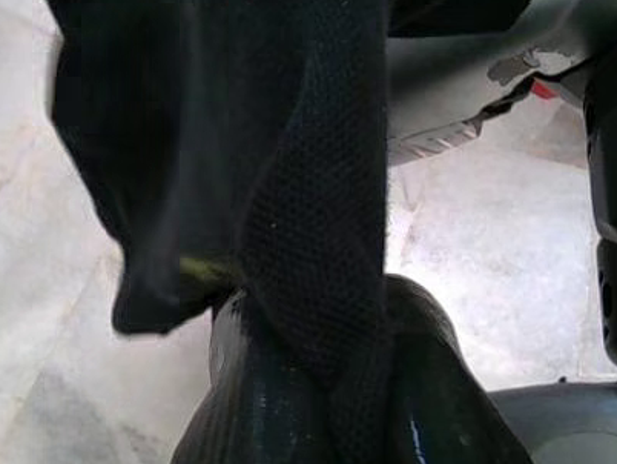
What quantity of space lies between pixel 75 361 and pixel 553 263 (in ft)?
2.25

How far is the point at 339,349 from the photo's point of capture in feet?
0.20

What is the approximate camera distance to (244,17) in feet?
0.24

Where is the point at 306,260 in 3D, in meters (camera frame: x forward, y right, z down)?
(0.064, 0.000, 0.003)

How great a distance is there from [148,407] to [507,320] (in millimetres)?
506

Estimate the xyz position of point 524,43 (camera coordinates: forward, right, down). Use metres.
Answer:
(0.250, 0.084, -0.073)

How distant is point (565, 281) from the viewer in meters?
0.91

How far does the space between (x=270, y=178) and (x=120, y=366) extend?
802mm

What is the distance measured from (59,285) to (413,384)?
33.62 inches

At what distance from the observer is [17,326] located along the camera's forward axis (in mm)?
811

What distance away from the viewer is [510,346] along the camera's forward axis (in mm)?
864

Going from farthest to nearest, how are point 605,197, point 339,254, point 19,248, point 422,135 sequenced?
point 19,248 > point 422,135 > point 605,197 > point 339,254

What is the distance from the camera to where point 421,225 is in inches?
36.01

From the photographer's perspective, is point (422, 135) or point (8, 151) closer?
point (422, 135)

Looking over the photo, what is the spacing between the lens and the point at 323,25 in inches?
2.72

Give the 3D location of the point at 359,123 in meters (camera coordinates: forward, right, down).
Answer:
(0.067, 0.005, -0.011)

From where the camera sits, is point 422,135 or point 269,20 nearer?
point 269,20

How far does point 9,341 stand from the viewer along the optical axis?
80.3cm

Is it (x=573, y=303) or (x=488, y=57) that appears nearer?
(x=488, y=57)

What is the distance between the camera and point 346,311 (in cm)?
6.3

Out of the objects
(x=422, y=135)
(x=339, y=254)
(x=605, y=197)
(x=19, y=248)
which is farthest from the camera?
(x=19, y=248)

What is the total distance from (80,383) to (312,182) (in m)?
0.81

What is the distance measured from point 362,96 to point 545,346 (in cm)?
88.2
